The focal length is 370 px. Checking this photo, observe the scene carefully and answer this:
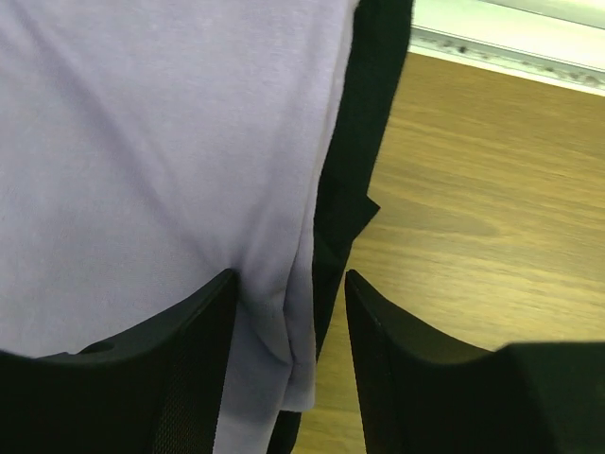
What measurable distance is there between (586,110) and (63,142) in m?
0.221

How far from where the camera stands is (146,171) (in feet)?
0.466

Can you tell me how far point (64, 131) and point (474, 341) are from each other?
0.193 meters

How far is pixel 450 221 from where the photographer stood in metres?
0.166

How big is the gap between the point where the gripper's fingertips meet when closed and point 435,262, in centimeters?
6.7

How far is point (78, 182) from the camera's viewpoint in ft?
0.470

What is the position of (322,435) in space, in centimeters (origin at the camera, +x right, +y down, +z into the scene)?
(0.8, 9.3, 16.8)

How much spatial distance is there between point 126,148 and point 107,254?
0.042 metres

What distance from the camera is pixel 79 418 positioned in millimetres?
51

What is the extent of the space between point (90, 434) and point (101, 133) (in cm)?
12.1

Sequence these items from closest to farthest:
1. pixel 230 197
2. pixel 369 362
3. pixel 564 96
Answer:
pixel 369 362, pixel 230 197, pixel 564 96

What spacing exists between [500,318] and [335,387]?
8.1 cm

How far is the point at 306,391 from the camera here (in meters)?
0.153

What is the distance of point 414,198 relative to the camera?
16.6 centimetres

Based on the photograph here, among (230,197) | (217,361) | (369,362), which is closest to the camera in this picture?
(369,362)

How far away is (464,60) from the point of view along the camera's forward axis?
0.166m

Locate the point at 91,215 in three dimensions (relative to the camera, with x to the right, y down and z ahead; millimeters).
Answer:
(-84, -7, 144)

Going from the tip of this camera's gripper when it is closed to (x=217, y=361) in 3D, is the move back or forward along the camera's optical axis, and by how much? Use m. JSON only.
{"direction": "back", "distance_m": 0.037}

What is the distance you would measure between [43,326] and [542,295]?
0.211 m

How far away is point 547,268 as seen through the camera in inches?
6.52

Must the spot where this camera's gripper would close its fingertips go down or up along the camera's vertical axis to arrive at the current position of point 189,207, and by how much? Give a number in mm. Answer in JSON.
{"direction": "up", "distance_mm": 26}

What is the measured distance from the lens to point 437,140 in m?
0.165

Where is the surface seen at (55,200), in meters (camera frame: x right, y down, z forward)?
(-0.098, -0.012, 0.143)

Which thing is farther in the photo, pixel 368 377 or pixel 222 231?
pixel 222 231

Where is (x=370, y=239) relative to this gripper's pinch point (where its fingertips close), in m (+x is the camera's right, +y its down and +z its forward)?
(0.035, -0.013, 0.017)

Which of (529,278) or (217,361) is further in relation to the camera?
(529,278)
